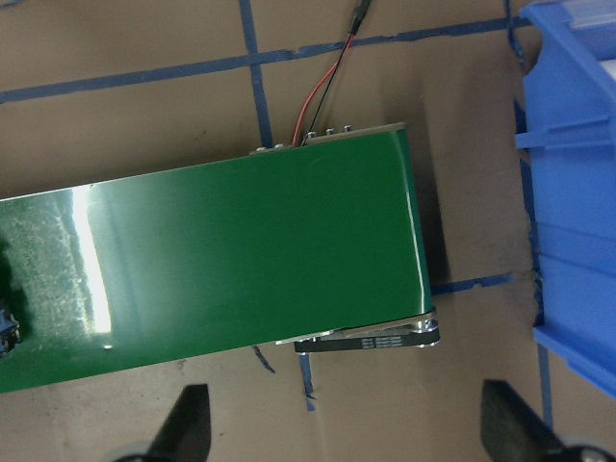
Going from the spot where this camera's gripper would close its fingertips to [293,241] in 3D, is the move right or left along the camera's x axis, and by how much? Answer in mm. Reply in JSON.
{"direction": "left", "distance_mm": 25}

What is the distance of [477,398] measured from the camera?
1.495 ft

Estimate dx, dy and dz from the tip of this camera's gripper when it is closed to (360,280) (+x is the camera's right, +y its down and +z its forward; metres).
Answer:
(0.029, -0.018, 0.200)

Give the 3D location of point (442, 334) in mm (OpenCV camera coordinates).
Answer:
(131, 103, 444)

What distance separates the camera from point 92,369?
1.172 ft

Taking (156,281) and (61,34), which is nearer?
(156,281)

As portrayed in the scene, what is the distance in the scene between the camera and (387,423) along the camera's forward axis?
45.4 centimetres

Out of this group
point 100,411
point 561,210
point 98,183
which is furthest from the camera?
point 100,411

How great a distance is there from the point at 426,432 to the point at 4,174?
1.553 feet

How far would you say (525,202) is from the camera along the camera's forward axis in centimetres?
43.1

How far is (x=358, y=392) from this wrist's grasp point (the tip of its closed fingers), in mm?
308

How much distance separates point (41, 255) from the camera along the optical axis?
0.346m

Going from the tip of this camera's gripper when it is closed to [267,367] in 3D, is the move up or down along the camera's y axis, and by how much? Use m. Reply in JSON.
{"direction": "down", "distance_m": 0.076}

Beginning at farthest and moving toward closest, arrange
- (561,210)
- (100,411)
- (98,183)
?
(100,411), (561,210), (98,183)

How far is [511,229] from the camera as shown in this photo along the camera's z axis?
1.424 ft

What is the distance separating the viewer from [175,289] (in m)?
0.355

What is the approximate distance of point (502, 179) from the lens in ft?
1.401

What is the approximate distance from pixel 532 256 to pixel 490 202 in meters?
0.069

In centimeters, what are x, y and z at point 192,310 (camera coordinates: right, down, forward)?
(-9.4, 6.3, 35.7)

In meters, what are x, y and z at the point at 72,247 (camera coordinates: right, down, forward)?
(-0.184, 0.013, 0.347)

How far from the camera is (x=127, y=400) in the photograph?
43.6 centimetres

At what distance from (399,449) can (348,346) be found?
0.158 meters

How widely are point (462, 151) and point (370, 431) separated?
11.50 inches

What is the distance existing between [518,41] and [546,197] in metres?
0.146

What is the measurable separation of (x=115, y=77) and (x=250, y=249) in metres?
0.200

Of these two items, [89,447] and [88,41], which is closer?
[88,41]

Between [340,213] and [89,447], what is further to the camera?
[89,447]
